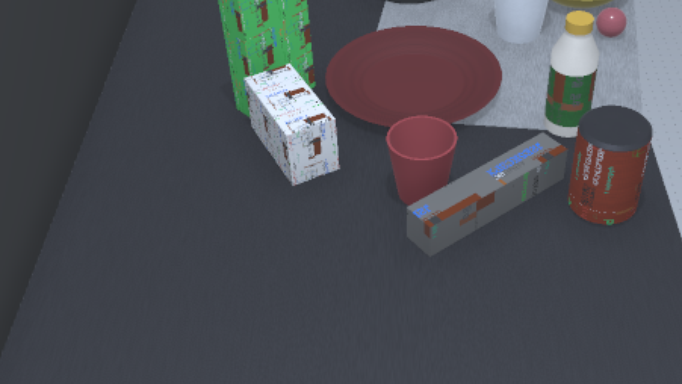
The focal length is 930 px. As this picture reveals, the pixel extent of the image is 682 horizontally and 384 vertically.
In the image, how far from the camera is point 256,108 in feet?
3.57

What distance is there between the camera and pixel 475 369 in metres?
0.85

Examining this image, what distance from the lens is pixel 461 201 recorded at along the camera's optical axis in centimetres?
95.7

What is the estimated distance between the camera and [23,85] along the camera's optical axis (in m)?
0.99

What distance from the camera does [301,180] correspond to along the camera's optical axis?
105.9 centimetres

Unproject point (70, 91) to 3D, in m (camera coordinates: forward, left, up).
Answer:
(1.131, 0.326, 0.122)

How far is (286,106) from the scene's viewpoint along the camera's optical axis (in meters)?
1.05

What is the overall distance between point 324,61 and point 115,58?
0.941ft

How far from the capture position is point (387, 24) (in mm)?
1295

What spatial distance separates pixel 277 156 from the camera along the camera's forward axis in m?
1.08

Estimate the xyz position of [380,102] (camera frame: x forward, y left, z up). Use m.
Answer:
(1.158, -0.049, 0.113)

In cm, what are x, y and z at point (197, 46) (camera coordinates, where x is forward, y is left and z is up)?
(128.5, 19.7, 20.1)

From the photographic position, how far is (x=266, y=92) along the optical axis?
106.8cm
